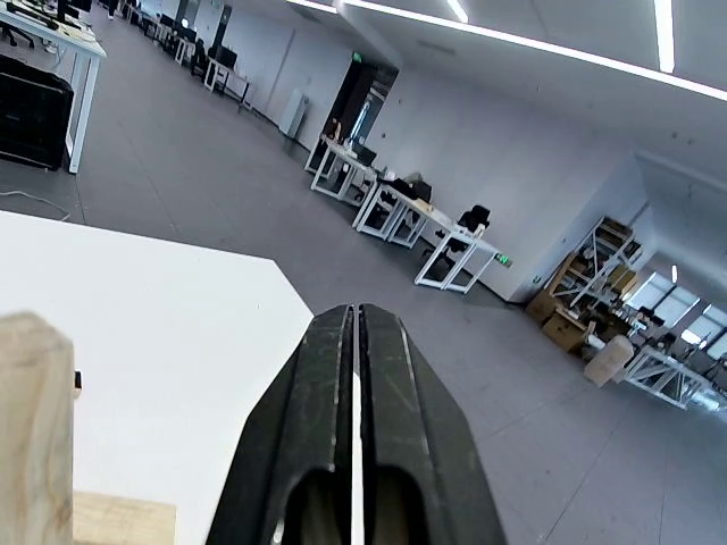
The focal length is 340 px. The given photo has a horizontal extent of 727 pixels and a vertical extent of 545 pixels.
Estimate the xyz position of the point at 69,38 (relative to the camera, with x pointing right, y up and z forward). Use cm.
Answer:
(-145.7, 129.4, 169.8)

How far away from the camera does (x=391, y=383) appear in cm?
6.4

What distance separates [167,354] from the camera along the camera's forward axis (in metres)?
0.411

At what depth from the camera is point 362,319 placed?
3.29 inches

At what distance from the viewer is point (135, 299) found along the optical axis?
1.515 feet

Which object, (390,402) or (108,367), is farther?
(108,367)

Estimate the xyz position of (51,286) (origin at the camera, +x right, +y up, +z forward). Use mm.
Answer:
(-367, 10, 411)

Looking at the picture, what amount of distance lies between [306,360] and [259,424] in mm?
14

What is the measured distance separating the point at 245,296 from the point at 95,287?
207 millimetres

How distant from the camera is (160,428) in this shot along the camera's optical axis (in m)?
0.332

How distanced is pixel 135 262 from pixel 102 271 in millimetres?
53

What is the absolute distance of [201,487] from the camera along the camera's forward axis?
1.006ft

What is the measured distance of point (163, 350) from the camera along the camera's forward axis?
41.3 centimetres

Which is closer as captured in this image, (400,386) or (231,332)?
(400,386)

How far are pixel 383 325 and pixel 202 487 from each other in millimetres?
316

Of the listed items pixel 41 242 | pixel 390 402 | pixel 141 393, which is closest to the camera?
pixel 390 402

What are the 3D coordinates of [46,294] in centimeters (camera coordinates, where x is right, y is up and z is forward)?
(-36.2, 0.0, 39.8)

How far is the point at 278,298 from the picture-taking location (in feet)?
2.099

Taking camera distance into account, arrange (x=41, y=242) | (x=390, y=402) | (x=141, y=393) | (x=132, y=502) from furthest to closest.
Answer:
(x=41, y=242)
(x=141, y=393)
(x=132, y=502)
(x=390, y=402)

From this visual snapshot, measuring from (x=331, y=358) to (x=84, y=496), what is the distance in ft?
0.952

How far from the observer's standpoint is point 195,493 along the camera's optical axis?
300 mm

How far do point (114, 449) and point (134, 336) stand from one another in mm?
151

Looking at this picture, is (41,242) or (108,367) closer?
(108,367)
